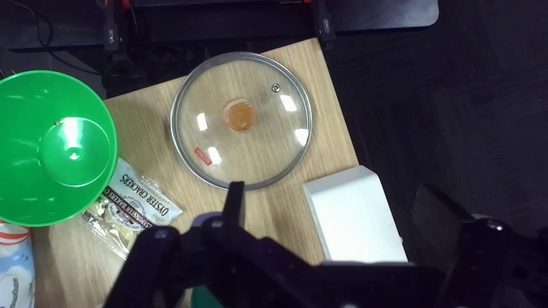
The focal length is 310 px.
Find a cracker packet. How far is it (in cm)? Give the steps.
Position in the image: (132, 208)
Edge pixels: (102, 239), (152, 182)
Size in the image = √((152 − 102)² + (239 − 182)²) = 76 px
Physical size ≈ 9.0 cm
Depth = focal length × physical size / size in the image = 310 × 9.0 / 76 = 36.7 cm
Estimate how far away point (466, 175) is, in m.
1.222
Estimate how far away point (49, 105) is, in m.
0.363
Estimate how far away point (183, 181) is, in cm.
38.6
